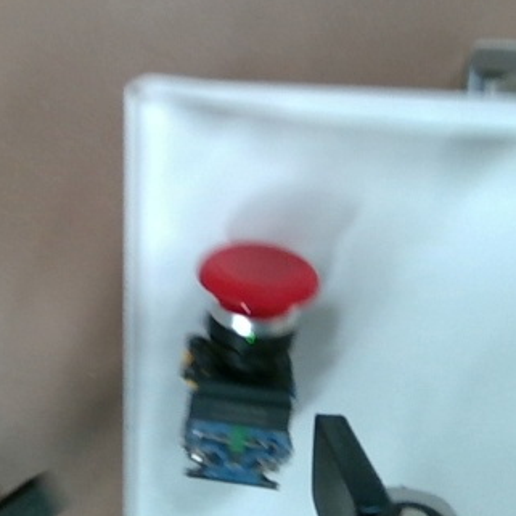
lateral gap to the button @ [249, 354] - right 4 cm
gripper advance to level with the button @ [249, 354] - 4 cm
